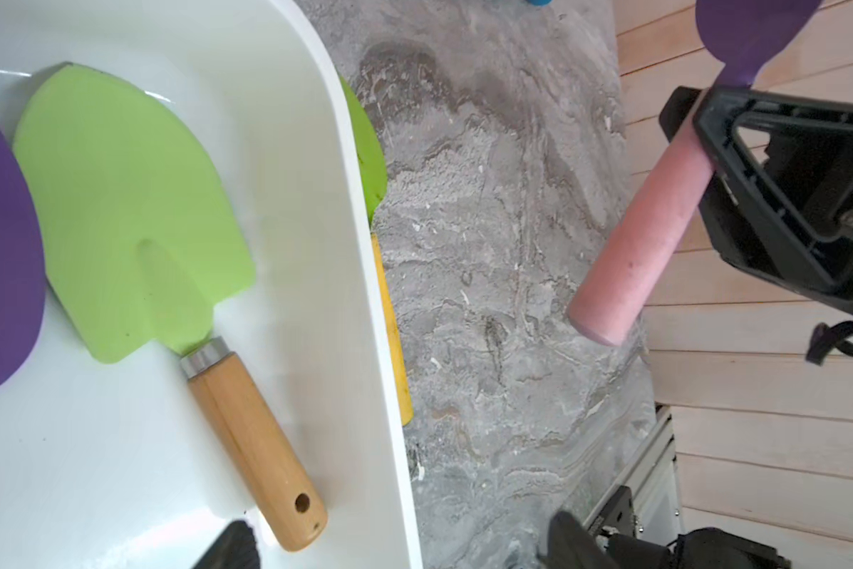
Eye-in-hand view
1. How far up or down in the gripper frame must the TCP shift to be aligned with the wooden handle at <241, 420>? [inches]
down: 1.9 inches
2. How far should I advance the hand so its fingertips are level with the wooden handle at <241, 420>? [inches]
roughly 3.1 inches
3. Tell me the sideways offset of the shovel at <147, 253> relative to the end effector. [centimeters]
left: 9.7 centimeters
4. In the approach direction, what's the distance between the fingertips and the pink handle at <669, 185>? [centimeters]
roughly 10.3 centimeters
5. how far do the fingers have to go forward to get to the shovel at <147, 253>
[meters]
roughly 0.101 meters
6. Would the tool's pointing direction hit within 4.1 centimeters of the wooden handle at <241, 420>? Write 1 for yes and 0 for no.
0
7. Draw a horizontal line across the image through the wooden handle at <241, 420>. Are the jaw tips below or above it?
below
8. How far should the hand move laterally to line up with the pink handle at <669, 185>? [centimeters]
right: 9.6 centimeters
